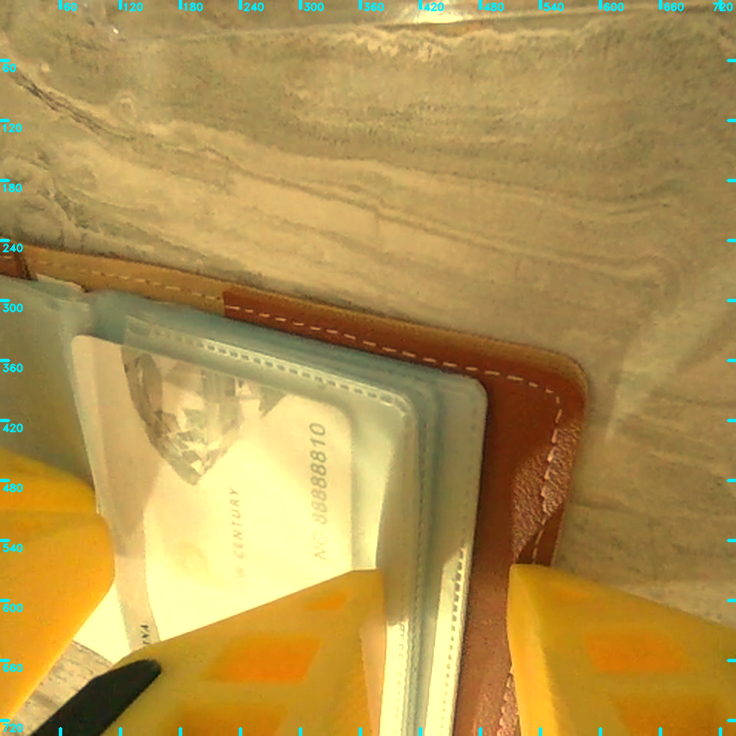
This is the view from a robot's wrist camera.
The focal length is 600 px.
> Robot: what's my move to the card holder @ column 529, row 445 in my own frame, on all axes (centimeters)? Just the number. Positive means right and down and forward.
(1.1, -2.7, 0.1)
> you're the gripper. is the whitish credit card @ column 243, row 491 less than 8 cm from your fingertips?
Yep.
